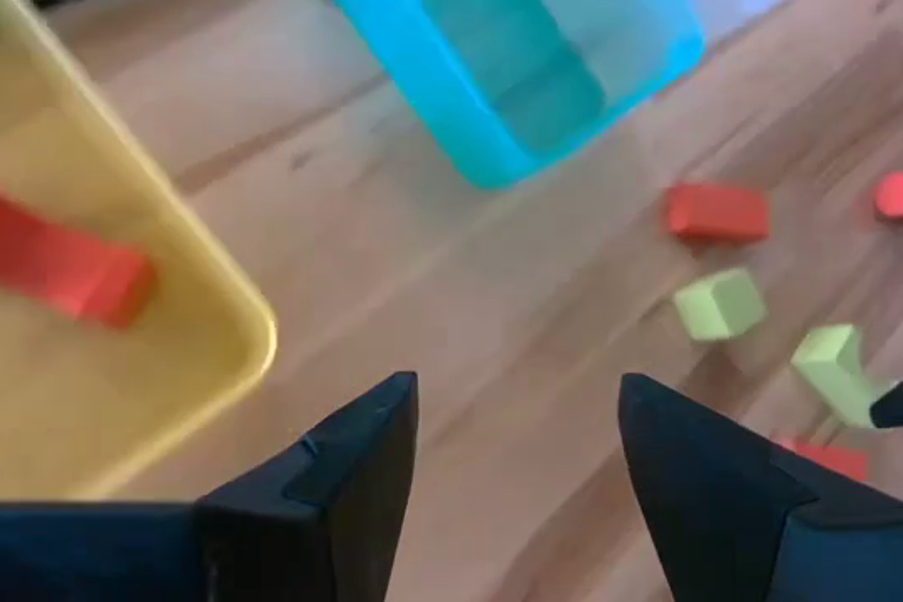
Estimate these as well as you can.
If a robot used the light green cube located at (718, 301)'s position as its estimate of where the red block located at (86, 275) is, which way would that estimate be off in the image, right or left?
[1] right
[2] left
1
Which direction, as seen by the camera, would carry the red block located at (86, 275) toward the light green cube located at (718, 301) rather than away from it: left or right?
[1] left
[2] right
2
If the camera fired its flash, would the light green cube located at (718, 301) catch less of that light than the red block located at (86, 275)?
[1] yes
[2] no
1
